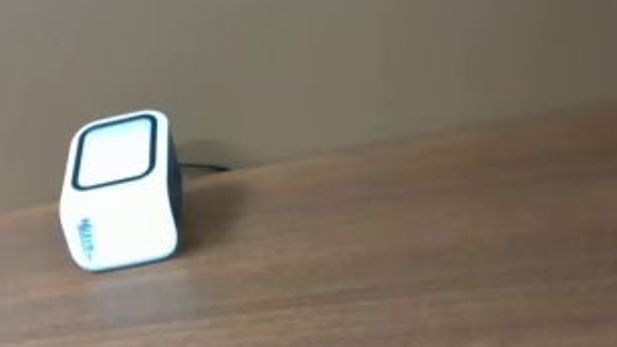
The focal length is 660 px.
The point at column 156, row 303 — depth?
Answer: That's 45.6 centimeters.
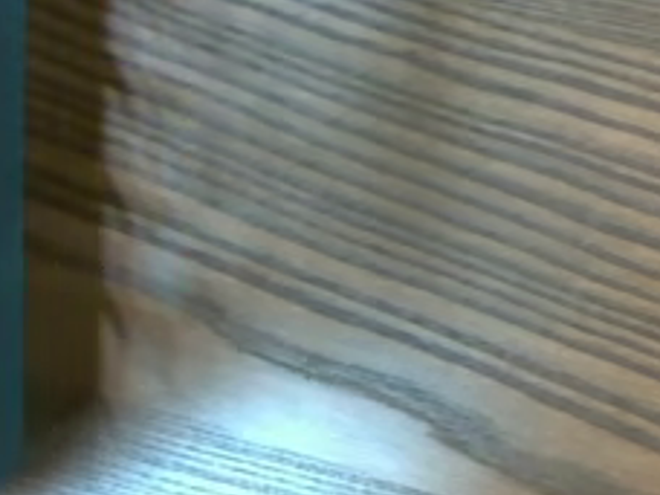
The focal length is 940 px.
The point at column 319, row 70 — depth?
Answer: That's 29.9 centimeters.
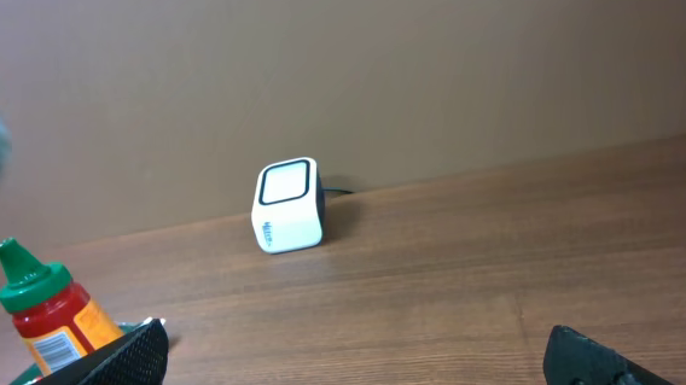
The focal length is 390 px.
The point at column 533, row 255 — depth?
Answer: That's 39.1 centimeters.
